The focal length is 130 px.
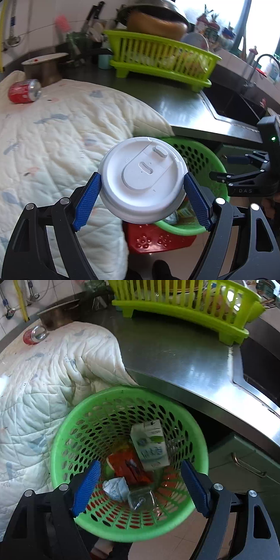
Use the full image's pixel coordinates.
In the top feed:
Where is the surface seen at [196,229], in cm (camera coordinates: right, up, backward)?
(11.7, -18.6, -21.1)

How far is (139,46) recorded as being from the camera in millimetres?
348

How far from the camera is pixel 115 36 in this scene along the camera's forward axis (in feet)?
1.037

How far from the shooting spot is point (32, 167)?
0.565 ft

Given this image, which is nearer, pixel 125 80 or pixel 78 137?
pixel 78 137

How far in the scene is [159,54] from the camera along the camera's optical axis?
36.3cm

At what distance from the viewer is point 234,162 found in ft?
0.780

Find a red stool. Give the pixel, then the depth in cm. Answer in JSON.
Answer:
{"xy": [156, 240], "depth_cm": 37.5}

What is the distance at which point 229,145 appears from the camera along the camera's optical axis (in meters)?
0.380

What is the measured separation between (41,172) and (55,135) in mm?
82

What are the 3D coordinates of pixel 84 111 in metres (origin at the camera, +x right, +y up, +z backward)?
(-0.126, 0.064, -0.280)

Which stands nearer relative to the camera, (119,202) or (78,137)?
(119,202)

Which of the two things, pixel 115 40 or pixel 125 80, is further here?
pixel 125 80

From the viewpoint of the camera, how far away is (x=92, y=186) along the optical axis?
0.093m

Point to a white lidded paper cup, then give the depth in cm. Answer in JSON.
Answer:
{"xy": [142, 180], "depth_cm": 11.1}

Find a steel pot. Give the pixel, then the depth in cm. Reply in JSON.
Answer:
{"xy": [42, 67], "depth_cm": 28.3}

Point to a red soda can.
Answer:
(24, 90)

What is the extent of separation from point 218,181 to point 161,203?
0.500 feet

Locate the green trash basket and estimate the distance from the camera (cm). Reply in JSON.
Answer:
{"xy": [207, 163], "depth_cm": 36.6}

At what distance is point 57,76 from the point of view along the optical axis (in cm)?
35.2

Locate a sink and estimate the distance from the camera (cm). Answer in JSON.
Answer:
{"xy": [231, 103], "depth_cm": 72.2}

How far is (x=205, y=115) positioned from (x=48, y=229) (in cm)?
46.4

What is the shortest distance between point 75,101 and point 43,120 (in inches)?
3.78
